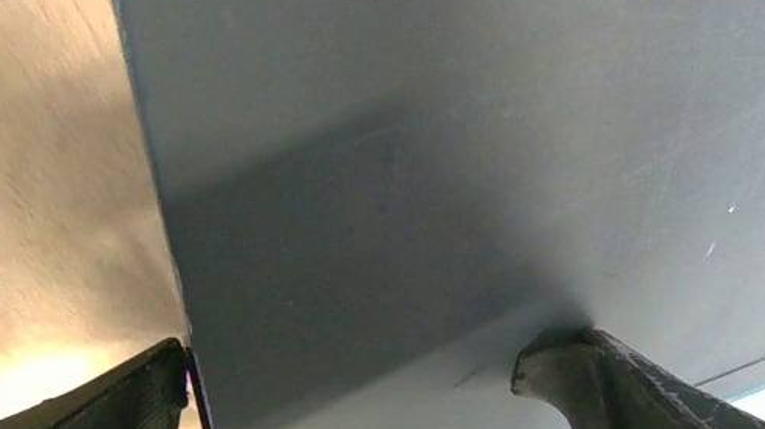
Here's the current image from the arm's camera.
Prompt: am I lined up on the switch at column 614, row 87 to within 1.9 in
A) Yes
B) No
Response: B

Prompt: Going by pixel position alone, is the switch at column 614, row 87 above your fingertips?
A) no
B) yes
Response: B

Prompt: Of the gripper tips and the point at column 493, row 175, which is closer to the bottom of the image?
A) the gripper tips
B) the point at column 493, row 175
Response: A

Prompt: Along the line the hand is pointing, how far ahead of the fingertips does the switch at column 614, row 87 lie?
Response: 0.7 in

